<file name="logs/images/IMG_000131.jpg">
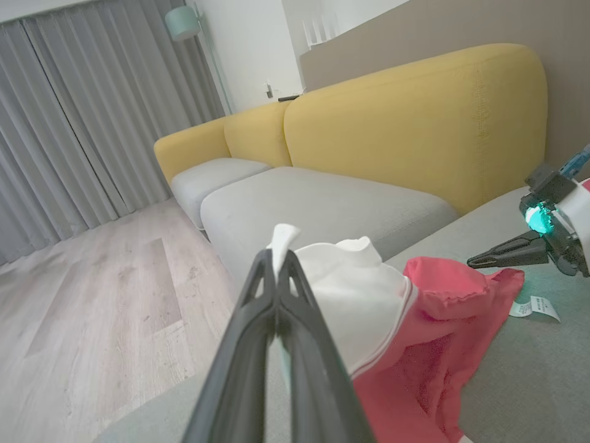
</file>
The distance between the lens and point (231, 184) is 1.58 m.
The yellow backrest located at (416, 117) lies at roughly 0.90 m from the camera.
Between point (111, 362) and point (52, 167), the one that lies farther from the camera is point (52, 167).
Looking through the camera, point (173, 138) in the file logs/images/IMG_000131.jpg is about 2.63 m away.
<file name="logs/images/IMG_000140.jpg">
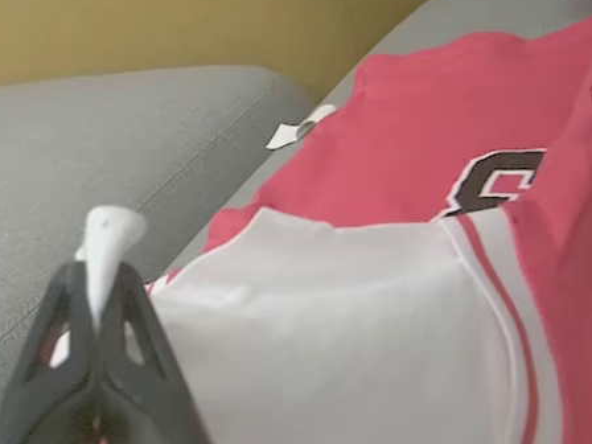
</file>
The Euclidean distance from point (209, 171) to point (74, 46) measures 0.48 m.
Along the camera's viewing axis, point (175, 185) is 0.55 m out.
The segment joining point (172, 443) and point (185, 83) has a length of 0.65 m.
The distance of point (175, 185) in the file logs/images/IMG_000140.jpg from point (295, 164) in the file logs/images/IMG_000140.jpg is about 0.17 m.
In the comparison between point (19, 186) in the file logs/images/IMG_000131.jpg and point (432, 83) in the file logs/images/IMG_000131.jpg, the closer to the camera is point (432, 83) in the file logs/images/IMG_000131.jpg.
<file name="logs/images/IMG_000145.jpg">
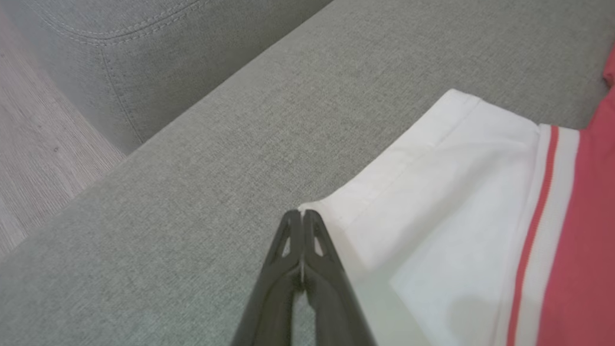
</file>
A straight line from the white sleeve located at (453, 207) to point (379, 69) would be 0.10 m long.
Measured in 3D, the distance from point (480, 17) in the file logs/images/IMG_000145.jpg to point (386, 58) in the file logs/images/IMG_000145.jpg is 0.08 m.
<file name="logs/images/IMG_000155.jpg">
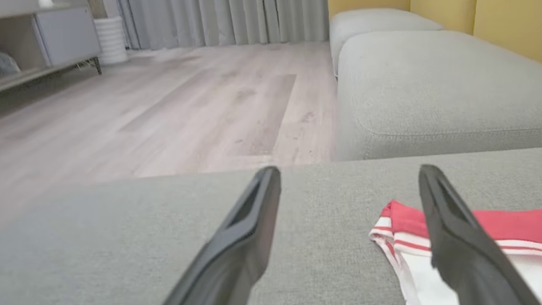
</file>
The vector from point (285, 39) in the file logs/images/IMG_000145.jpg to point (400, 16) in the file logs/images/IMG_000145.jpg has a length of 0.08 m.
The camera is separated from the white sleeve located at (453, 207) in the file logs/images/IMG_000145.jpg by 0.14 m.
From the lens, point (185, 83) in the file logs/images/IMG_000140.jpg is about 0.68 m away.
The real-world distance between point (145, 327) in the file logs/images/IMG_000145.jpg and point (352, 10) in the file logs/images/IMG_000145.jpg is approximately 0.24 m.
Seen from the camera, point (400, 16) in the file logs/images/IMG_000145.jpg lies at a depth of 0.21 m.
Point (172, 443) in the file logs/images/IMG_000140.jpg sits 0.07 m from the camera.
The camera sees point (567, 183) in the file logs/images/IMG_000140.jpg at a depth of 0.21 m.
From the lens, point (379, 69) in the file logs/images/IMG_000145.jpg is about 0.19 m away.
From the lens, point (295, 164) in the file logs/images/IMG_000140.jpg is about 0.41 m away.
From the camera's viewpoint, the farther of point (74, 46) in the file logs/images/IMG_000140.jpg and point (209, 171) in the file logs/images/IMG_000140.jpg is point (74, 46) in the file logs/images/IMG_000140.jpg.
